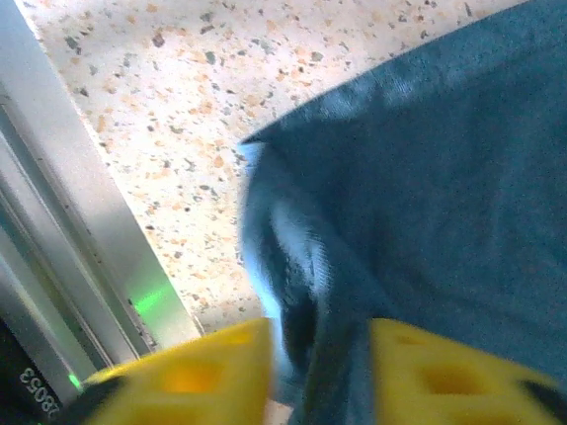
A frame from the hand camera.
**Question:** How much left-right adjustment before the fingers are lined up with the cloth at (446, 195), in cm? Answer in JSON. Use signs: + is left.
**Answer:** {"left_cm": -4.5}

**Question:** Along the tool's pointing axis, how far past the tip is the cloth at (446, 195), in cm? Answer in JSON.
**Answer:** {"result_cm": 5.6}

